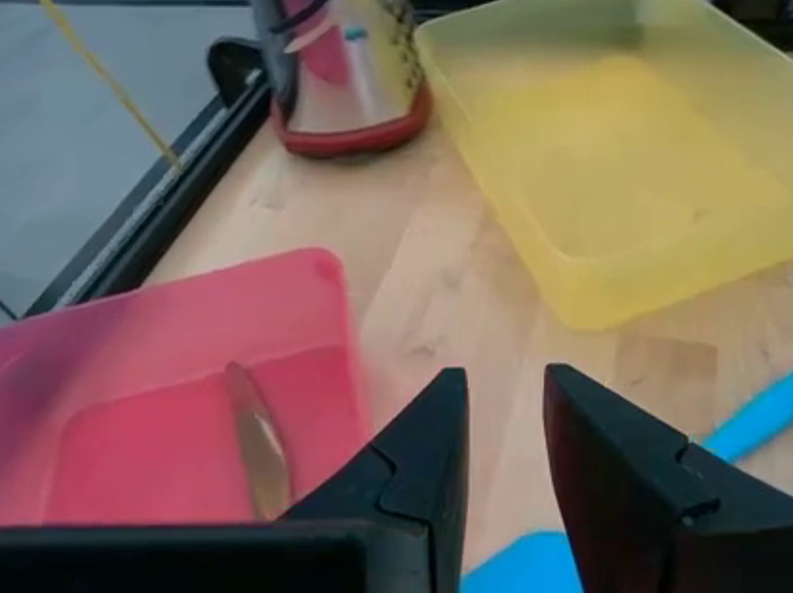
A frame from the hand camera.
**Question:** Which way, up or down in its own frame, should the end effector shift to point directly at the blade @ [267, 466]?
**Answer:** Down

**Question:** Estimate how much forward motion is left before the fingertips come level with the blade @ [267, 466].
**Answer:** 6.1 in

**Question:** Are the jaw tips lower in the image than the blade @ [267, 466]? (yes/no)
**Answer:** No

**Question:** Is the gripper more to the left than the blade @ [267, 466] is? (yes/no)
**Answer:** No

